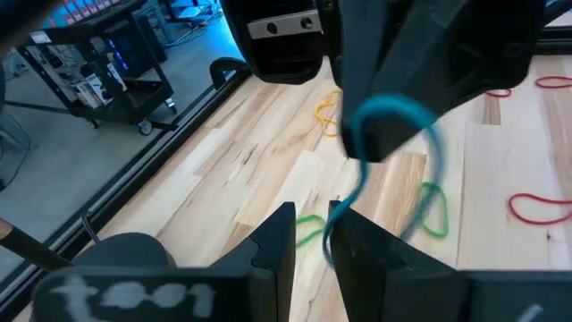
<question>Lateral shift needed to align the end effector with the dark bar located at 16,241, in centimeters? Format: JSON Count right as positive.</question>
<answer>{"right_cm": -23.2}</answer>
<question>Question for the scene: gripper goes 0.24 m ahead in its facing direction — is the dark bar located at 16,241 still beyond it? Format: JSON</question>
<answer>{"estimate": false}</answer>
